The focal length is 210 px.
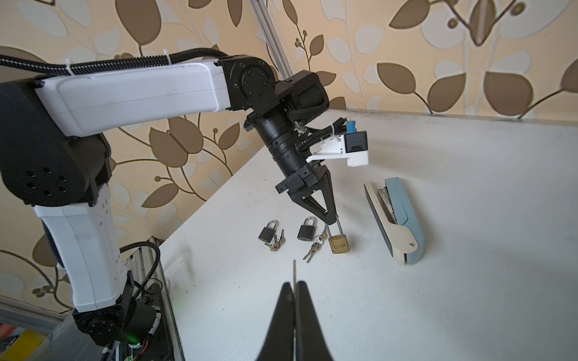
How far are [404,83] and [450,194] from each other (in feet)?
1.027

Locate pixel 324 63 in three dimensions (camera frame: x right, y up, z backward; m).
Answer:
(0.119, 0.365, -0.670)

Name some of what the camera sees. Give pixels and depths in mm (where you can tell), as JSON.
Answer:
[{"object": "padlock", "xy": [337, 243], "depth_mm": 362}, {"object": "key", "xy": [294, 271]}]

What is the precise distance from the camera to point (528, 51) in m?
0.336

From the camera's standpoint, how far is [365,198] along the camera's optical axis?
0.428m

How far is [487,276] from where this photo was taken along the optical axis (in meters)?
0.263

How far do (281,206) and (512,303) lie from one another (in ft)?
1.354

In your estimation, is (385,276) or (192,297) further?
(192,297)

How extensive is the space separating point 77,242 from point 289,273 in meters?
0.316

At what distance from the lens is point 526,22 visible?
317 millimetres

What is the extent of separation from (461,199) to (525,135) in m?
0.178

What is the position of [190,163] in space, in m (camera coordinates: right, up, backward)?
(-0.337, 0.056, -0.715)

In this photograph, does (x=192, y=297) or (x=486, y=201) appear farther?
(x=192, y=297)

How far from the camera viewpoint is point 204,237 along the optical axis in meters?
0.584

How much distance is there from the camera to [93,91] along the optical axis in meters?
0.219

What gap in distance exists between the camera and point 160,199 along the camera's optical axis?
0.690 m

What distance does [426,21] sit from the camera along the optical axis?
1.342 feet

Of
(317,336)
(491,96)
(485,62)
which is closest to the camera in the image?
(317,336)
